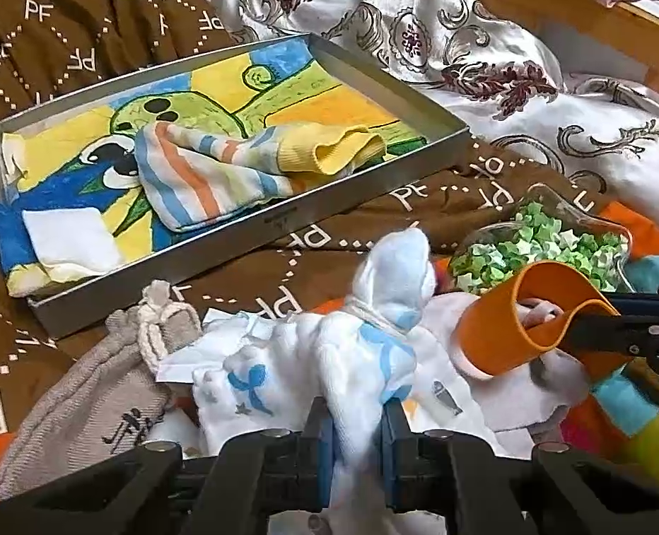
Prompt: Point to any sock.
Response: (210, 183)

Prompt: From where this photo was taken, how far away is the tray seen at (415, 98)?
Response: Approx. 18.4 inches.

